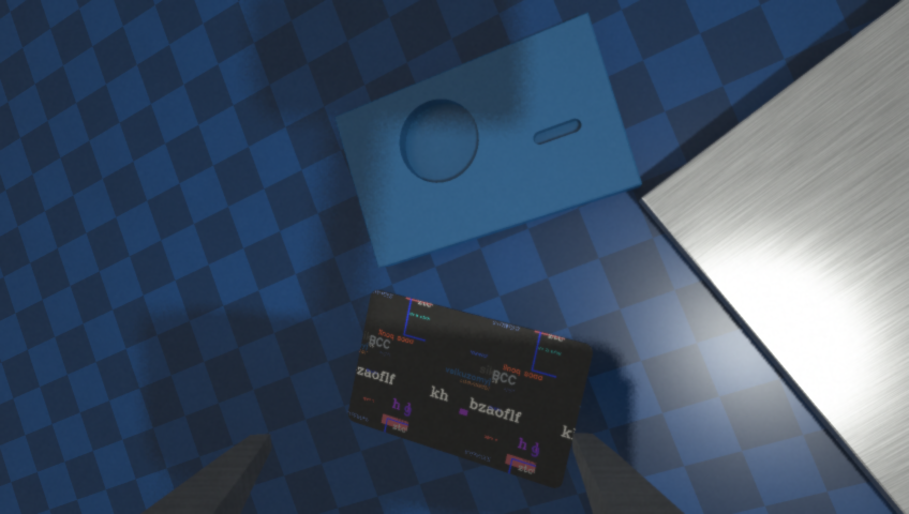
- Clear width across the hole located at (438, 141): 29 mm
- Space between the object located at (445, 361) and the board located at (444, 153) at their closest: 10 mm
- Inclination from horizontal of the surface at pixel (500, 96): 0 degrees
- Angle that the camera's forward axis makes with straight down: 16 degrees
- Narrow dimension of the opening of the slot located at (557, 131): 4 mm
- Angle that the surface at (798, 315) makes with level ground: 0 degrees
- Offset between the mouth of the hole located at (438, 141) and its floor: 6 mm
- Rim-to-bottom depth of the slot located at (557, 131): 4 mm
